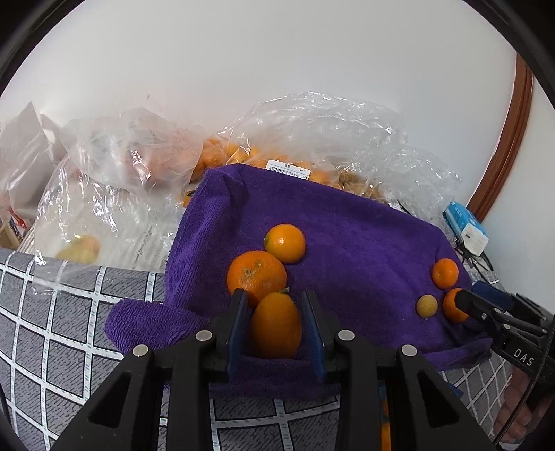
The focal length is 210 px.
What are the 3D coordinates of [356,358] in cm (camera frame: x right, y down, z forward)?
(2.9, 4.1, 6.3)

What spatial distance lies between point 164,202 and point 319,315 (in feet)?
0.51

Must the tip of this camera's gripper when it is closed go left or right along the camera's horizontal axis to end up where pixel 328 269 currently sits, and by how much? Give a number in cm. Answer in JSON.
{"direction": "right", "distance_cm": 5.1}

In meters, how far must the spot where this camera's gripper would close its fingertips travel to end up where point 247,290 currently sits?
0.02

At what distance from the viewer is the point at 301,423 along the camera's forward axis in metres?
0.10

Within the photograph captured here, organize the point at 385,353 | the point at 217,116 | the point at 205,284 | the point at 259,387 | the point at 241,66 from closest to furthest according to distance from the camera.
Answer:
the point at 385,353, the point at 259,387, the point at 205,284, the point at 241,66, the point at 217,116

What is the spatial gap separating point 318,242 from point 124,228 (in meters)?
0.19

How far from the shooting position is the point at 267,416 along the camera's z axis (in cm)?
9.6

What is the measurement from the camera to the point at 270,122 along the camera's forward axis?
263 mm

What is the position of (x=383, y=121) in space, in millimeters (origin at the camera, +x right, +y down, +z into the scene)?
(192, -210, 299)

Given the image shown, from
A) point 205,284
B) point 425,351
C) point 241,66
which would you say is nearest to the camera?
point 205,284

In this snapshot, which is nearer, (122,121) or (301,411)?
(301,411)

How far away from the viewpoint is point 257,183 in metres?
0.23

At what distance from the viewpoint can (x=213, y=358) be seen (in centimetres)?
6.8

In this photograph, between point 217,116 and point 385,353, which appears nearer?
point 385,353

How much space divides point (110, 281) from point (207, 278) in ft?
0.26

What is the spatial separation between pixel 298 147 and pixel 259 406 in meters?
0.30

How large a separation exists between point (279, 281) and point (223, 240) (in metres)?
0.06

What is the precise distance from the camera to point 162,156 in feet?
0.63

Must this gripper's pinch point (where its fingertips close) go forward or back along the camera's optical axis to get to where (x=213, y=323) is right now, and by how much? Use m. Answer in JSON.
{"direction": "back", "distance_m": 0.046}

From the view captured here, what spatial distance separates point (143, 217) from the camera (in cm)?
16.6

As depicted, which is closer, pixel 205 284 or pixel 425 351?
pixel 205 284

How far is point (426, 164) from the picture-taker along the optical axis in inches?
11.87

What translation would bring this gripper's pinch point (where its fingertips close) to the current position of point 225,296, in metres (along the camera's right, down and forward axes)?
(-0.032, 0.002, 0.006)

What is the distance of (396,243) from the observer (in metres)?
0.26

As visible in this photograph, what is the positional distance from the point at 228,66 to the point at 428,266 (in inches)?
16.56

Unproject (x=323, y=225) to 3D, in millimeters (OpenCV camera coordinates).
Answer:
(56, -18, 242)
